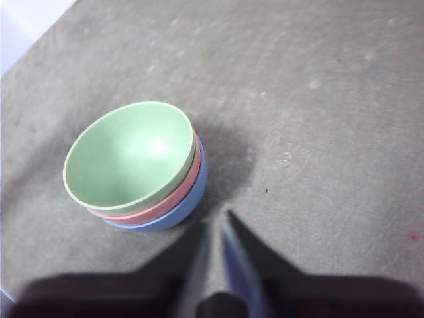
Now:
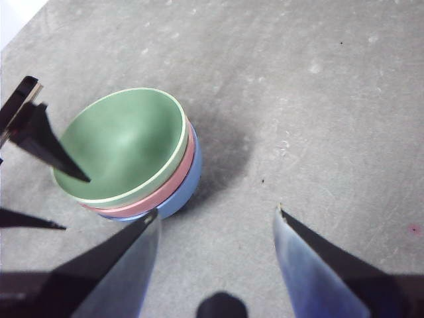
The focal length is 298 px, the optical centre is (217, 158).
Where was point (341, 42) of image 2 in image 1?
[339, 60]
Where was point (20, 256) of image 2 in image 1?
[26, 266]
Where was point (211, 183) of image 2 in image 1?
[216, 193]
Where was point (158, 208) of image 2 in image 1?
[166, 216]
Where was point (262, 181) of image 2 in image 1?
[266, 191]
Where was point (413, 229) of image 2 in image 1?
[412, 237]
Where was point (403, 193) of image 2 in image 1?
[401, 202]
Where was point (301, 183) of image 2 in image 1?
[303, 193]
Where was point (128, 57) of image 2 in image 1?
[134, 73]
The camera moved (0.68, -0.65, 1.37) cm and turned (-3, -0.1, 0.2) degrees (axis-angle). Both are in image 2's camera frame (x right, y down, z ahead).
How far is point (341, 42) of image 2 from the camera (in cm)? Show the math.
In image 1: (339, 60)
Lens distortion: small
Corrected for the turn = (339, 60) rotated by (3, 0.1, -0.2) degrees = (342, 42)
Shift in x = 342 - 341 = 1 px, too small to triangulate
Depth by eye: about 43.2 cm
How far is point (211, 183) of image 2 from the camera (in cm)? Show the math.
In image 1: (216, 193)
Lens distortion: small
Corrected for the turn = (216, 193) rotated by (3, 0.1, -0.2) degrees = (217, 177)
Shift in x = 217 - 211 = 6 px, too small to triangulate
Depth by eye: about 38.2 cm
